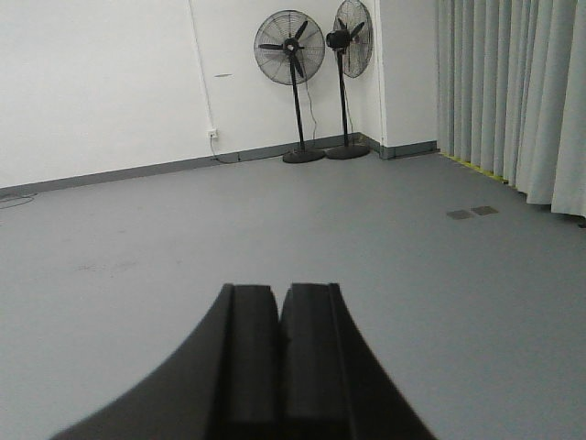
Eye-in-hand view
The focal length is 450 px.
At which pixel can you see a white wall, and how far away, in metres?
(100,73), 3.9 m
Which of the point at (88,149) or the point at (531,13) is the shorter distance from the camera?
The point at (531,13).
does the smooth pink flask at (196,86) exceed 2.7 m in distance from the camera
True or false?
Smooth pink flask not visible.
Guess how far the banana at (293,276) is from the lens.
Not visible.
